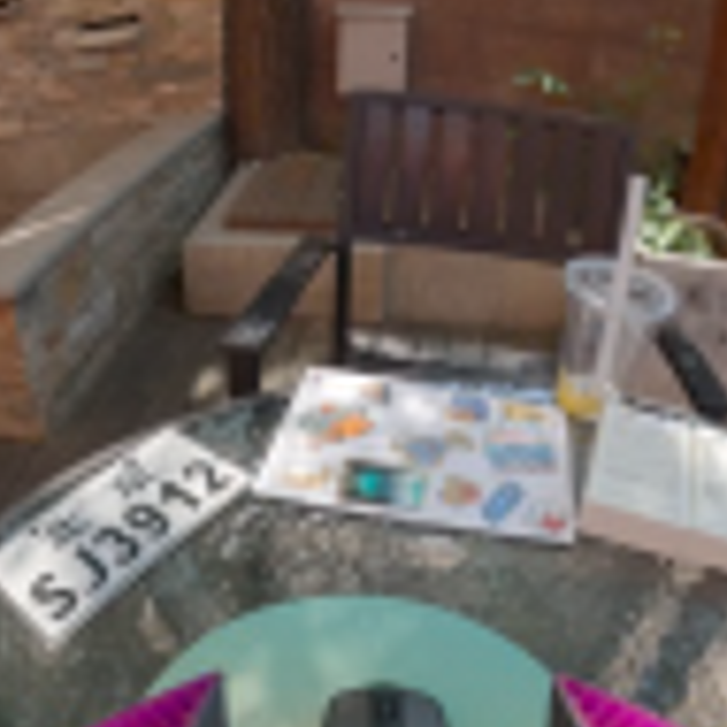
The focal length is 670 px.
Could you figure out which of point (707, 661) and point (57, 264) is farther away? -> Point (57, 264) sits farther back.
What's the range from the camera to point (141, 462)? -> Point (141, 462) sits about 17.6 inches away.
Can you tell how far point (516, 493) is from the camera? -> 17.2 inches or so.
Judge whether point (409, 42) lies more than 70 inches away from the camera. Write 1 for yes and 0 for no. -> 1
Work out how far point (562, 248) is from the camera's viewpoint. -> It's 43.3 inches away.
